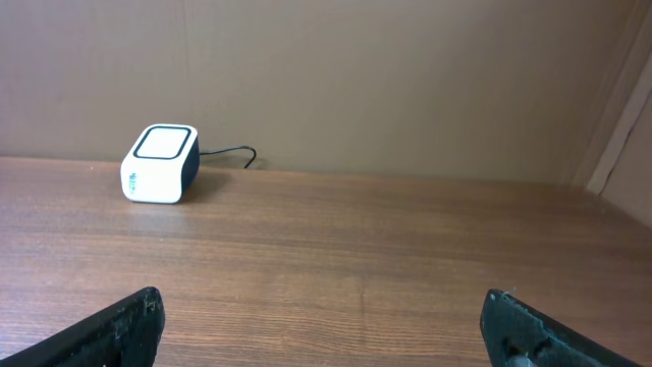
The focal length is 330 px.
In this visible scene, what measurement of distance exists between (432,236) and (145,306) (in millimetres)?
427

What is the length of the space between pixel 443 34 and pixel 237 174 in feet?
1.395

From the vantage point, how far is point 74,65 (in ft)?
1.840

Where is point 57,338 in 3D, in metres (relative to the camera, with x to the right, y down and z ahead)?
(-0.052, 0.030, 0.064)

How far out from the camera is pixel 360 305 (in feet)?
1.107

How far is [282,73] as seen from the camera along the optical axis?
56.6cm

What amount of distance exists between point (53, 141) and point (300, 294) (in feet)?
1.928

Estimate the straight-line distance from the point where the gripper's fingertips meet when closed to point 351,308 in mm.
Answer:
258

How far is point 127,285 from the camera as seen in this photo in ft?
1.121

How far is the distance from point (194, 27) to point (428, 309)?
1.758 feet

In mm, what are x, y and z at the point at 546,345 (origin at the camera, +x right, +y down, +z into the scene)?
(46, 34, 68)

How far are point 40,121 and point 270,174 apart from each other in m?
0.435

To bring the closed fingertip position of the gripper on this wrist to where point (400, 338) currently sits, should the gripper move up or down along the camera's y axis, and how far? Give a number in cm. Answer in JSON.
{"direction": "down", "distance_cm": 11.0}

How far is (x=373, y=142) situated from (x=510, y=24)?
0.291 meters

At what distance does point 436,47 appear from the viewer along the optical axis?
21.53 inches

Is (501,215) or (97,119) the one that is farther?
(97,119)

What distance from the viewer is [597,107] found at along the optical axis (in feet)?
1.927

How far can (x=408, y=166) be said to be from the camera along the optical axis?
25.09 inches

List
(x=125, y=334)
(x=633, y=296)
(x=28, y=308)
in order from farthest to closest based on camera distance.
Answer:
(x=633, y=296) → (x=28, y=308) → (x=125, y=334)

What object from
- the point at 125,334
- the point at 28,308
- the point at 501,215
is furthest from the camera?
the point at 501,215

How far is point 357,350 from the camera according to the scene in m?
0.291

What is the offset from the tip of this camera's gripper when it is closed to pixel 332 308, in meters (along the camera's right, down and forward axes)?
(0.010, 0.092, 0.238)

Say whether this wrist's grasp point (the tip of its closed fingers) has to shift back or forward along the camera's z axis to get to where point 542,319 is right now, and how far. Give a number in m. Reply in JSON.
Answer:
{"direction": "back", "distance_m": 0.023}

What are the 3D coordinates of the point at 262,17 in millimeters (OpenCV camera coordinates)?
(-98, -265, 529)

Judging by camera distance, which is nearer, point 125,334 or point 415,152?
point 125,334

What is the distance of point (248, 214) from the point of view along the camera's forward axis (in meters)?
0.482

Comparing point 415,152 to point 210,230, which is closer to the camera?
point 210,230
